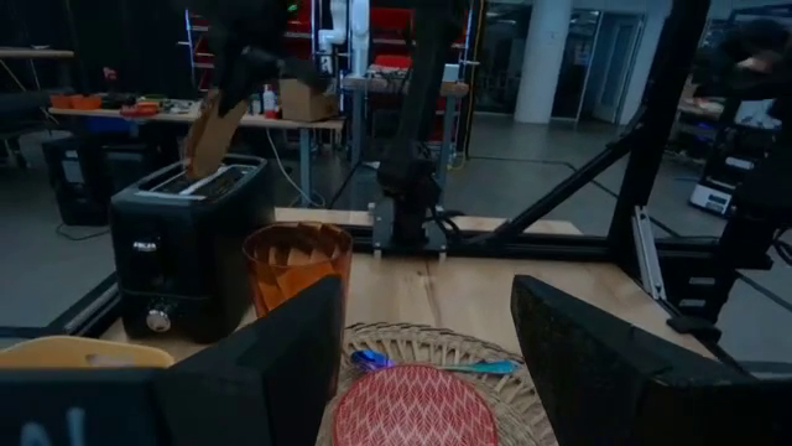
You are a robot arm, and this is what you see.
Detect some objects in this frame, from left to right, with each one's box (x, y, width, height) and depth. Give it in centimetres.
1. black toaster: [110, 155, 165, 188], 41.7 cm
2. amber plastic cup: [243, 222, 110, 174], 37.1 cm
3. white bottle: [262, 84, 15, 35], 268.5 cm
4. woven placemat: [317, 323, 240, 123], 38.0 cm
5. red patterned plate: [333, 365, 164, 81], 31.2 cm
6. teal utensil: [439, 361, 77, 14], 43.6 cm

